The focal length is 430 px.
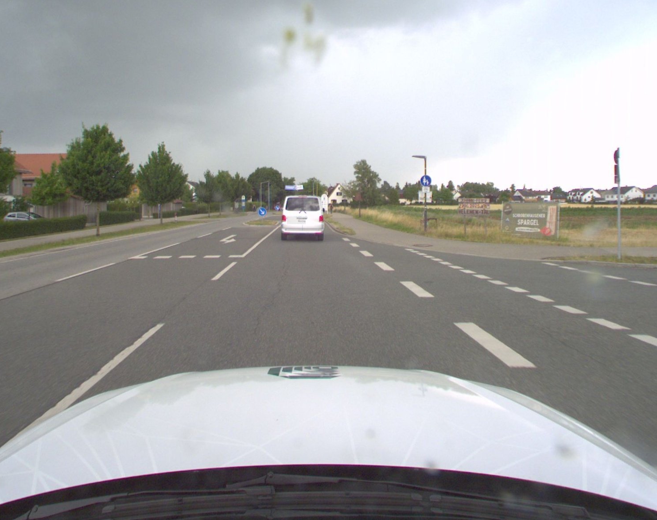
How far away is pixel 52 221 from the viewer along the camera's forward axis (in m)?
30.8

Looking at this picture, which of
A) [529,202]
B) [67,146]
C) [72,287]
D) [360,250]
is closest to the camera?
[72,287]

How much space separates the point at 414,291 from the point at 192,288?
4012 mm

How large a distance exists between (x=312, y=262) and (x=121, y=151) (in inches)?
842

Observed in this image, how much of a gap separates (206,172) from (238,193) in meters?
16.2

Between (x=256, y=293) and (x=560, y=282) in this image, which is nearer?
(x=256, y=293)

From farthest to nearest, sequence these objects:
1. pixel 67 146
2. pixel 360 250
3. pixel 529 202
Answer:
pixel 67 146, pixel 529 202, pixel 360 250

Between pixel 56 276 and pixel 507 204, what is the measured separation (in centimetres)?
2127

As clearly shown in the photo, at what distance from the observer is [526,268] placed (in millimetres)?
11171

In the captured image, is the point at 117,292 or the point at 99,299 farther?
the point at 117,292

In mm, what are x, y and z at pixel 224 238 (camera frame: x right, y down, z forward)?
(-4938, -1037, 19875)

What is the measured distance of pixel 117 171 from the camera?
2677 cm

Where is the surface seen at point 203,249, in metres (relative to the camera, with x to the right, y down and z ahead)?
(-4.45, -0.38, 14.87)

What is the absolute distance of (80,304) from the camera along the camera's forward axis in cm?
666

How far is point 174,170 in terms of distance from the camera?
37.9m

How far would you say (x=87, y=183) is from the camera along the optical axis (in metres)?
25.1

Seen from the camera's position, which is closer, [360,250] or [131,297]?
[131,297]

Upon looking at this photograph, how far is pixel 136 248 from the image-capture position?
15.5 m

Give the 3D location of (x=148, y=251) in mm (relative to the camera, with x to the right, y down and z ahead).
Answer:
(-6276, -308, 14519)

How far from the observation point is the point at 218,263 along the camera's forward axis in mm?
11148

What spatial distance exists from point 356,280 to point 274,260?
3.80m

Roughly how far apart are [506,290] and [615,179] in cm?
766

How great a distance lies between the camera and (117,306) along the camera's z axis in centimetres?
651
